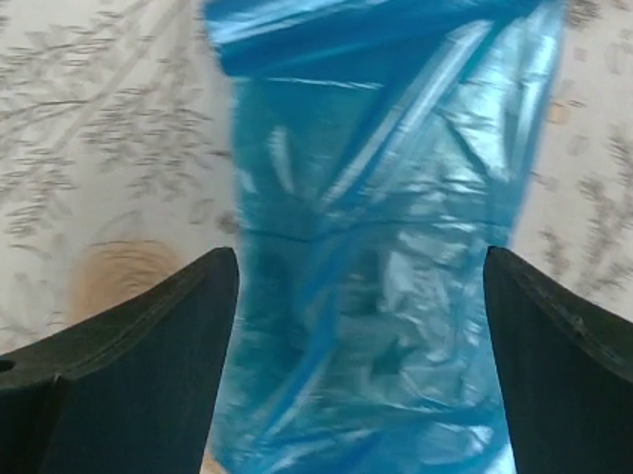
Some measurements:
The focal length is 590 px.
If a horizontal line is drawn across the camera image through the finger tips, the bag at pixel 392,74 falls above it.
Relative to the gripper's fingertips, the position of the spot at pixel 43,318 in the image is lower.
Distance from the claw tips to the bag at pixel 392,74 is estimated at 7.0 centimetres.
